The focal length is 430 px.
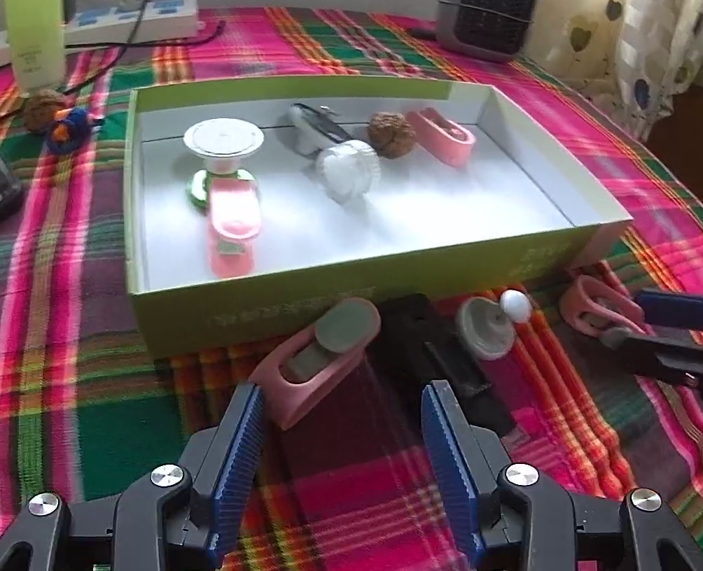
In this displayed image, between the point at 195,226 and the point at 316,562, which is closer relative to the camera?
the point at 316,562

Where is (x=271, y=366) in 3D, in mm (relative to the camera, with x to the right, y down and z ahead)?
(-24, 25, 128)

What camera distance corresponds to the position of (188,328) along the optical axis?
131mm

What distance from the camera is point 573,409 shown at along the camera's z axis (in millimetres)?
157

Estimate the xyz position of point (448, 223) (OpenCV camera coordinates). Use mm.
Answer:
(50, -32, 216)

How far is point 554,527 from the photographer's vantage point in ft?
0.20

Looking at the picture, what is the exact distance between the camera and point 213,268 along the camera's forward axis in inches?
6.20

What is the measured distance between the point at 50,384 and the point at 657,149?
1.23 meters

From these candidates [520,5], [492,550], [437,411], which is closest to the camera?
[492,550]

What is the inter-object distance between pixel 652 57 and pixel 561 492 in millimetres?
706

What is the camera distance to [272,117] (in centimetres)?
23.5

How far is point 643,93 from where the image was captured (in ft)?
1.69

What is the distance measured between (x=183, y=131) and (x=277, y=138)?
2.15 inches

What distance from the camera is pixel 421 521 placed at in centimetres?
12.1

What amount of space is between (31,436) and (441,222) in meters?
0.20

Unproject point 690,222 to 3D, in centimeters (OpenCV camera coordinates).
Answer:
(30.5, -5.6, 29.8)

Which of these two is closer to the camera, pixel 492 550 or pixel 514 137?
pixel 492 550

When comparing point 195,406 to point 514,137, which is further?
point 514,137

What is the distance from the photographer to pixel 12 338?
129 millimetres

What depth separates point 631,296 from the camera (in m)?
0.21

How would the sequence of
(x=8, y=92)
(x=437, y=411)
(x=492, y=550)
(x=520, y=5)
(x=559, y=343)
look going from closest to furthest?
(x=492, y=550)
(x=437, y=411)
(x=559, y=343)
(x=8, y=92)
(x=520, y=5)

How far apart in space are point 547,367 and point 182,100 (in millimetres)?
225

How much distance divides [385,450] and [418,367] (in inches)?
1.18
